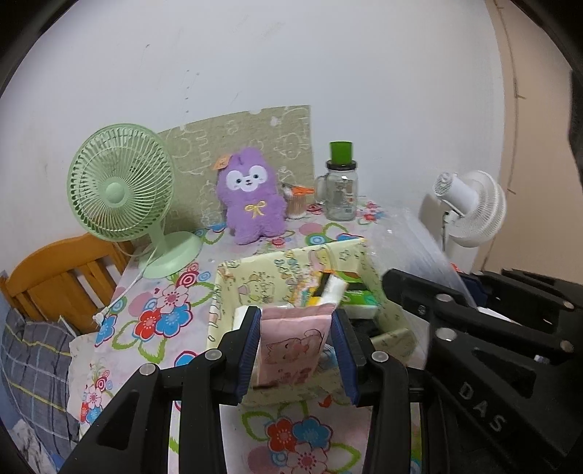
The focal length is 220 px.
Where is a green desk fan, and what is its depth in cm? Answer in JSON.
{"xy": [120, 183], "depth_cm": 25.9}
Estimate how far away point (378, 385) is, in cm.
6.4
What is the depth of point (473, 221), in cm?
55.8
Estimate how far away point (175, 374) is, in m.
0.066
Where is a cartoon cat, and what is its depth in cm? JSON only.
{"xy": [286, 351], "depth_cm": 11.3}
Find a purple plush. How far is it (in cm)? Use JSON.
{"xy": [247, 183], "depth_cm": 45.5}
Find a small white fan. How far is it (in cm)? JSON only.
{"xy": [476, 199], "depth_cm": 54.6}
